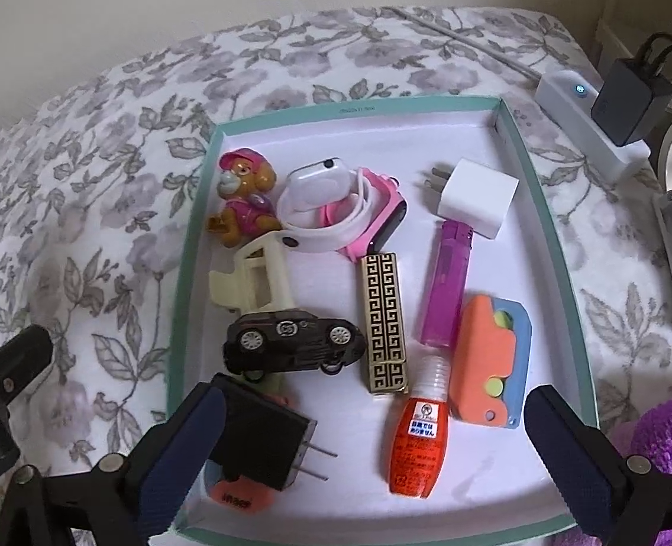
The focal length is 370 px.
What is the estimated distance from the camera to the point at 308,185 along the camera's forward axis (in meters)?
0.208

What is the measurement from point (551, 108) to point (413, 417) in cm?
28.3

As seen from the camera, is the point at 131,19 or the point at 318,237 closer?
the point at 318,237

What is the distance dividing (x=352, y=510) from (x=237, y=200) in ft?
0.667

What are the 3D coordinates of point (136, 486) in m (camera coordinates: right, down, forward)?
(-0.045, 0.045, 0.060)

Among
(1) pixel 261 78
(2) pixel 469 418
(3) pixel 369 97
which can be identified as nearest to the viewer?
(2) pixel 469 418

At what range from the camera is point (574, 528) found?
12.9cm

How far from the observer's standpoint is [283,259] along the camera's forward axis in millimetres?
205

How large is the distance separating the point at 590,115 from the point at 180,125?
38.4 cm

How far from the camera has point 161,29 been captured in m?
0.416

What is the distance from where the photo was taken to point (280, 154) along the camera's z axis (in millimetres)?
282

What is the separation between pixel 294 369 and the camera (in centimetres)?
19.0

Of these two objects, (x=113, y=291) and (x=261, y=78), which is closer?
(x=113, y=291)

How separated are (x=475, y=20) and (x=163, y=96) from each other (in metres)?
0.389

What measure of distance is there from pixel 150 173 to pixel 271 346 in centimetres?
24.0

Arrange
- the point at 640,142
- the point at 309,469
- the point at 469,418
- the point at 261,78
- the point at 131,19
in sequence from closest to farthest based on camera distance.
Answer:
the point at 469,418
the point at 309,469
the point at 640,142
the point at 261,78
the point at 131,19

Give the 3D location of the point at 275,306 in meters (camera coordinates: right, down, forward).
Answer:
(-0.032, 0.018, 0.193)

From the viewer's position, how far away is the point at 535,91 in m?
0.281

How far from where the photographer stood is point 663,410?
0.398 feet

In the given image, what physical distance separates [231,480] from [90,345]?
0.553 ft

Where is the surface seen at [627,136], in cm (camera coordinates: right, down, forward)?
(21.5, -10.6, 19.4)

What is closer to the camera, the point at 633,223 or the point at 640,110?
the point at 640,110

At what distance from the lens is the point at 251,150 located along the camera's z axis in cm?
24.2
